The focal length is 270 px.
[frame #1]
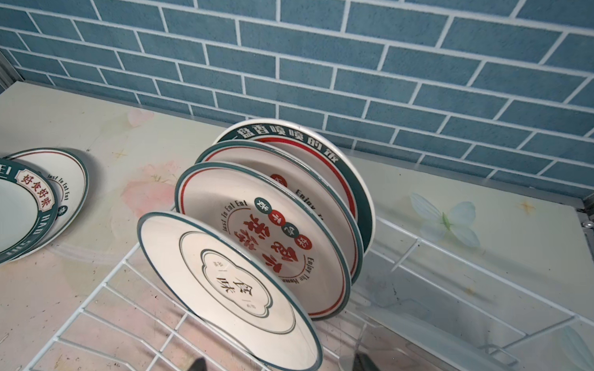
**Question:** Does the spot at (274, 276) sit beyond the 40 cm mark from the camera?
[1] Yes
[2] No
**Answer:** 2

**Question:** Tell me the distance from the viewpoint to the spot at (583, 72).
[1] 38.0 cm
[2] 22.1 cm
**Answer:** 1

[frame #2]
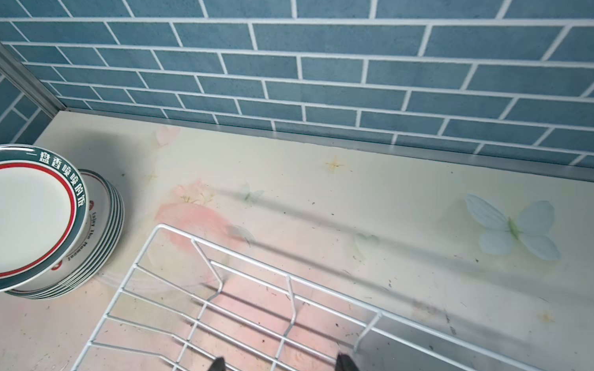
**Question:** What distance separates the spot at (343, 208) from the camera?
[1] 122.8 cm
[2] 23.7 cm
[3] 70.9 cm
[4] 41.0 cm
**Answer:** 4

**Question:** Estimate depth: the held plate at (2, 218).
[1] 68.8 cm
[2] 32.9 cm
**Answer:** 2

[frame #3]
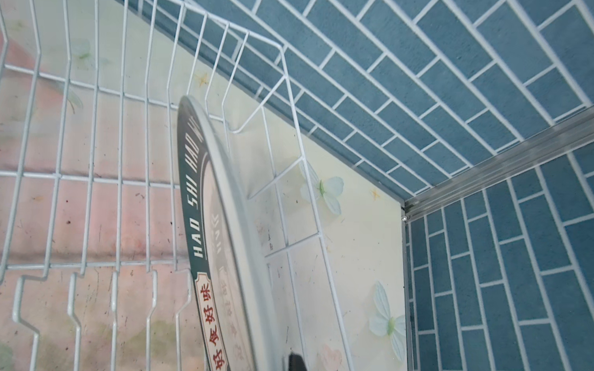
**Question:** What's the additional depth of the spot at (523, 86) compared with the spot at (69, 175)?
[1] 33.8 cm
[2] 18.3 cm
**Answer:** 2

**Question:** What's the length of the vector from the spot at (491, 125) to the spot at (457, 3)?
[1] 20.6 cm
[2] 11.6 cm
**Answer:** 1

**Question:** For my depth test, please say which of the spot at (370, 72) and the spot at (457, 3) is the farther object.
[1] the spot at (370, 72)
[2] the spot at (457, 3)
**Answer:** 1

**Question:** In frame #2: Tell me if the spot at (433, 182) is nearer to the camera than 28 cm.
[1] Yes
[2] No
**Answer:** 2

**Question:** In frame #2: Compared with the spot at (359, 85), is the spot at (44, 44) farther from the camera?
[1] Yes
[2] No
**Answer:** 1

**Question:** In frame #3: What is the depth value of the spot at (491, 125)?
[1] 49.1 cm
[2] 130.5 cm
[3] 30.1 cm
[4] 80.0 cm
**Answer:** 1

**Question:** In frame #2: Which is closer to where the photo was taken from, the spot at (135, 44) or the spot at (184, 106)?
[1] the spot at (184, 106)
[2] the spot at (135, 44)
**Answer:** 2

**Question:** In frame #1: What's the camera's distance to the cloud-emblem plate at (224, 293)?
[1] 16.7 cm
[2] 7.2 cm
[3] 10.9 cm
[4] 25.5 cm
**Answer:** 4

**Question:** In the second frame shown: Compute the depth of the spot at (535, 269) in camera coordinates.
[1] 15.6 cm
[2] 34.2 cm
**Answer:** 2

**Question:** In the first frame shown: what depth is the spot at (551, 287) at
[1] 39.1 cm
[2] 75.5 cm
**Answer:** 1

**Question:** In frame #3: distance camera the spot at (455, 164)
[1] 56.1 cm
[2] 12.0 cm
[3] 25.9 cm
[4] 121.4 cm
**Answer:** 1

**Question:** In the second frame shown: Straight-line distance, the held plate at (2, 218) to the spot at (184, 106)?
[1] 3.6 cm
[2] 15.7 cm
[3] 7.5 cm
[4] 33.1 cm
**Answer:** 4

